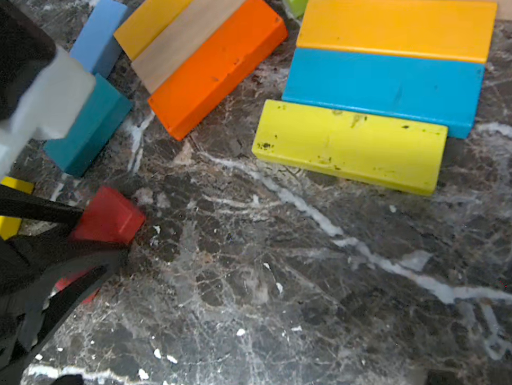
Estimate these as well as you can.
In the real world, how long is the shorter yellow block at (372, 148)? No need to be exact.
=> Approx. 9 centimetres.
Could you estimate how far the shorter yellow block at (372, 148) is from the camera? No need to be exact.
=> Approx. 17 centimetres.
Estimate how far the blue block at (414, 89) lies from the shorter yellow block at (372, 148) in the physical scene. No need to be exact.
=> Approx. 3 centimetres.
